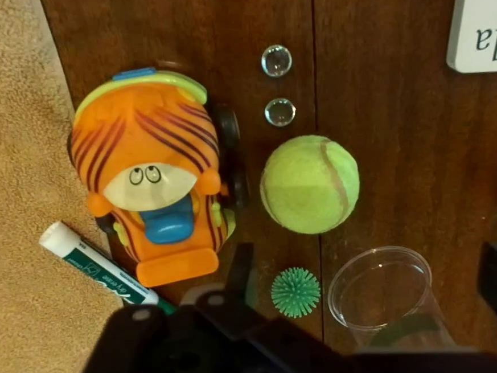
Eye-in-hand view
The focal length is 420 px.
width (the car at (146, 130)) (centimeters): 9.8
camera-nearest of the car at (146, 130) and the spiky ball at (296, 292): car
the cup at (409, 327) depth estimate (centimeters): 29.5
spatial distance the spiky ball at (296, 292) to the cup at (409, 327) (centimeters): 8.5
